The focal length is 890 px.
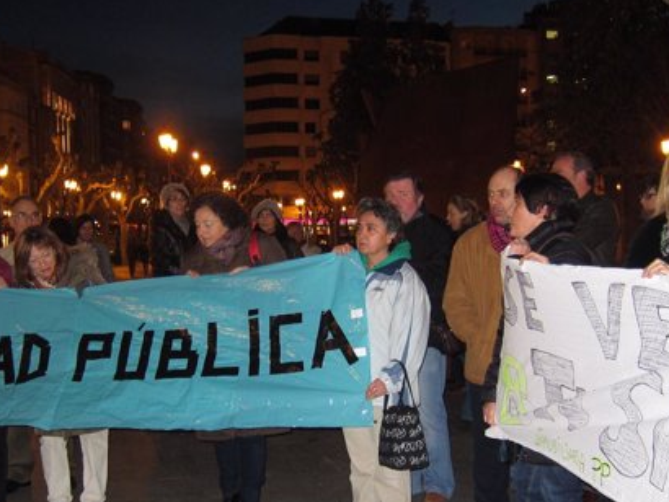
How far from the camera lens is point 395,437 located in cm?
455

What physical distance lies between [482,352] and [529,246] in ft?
4.23

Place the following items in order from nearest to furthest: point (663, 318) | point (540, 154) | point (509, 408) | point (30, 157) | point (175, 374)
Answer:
point (663, 318)
point (509, 408)
point (175, 374)
point (540, 154)
point (30, 157)

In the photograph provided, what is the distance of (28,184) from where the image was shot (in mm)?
74538

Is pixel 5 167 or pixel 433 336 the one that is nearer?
pixel 433 336

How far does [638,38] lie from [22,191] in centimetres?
4991

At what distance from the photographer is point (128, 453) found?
7338 millimetres

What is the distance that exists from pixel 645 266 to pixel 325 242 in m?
46.4

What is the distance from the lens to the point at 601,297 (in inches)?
148

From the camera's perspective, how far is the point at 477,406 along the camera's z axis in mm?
5401

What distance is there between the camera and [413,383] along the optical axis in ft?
15.5

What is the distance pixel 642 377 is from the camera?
140 inches

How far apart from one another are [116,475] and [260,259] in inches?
82.9

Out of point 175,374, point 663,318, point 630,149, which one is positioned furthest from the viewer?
point 630,149

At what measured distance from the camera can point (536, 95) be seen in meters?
45.6

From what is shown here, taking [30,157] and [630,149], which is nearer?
[630,149]

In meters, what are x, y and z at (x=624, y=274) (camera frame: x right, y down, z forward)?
(1.17, 0.10, 3.62)

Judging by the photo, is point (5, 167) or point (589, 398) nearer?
point (589, 398)

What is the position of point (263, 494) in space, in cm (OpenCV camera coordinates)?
(-50, 172, 616)

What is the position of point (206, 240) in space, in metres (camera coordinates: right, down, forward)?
(-0.79, -0.06, 5.47)

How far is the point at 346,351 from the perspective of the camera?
5.02 m

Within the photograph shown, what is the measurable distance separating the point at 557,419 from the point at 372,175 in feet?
29.1

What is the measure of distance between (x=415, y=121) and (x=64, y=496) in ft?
23.9
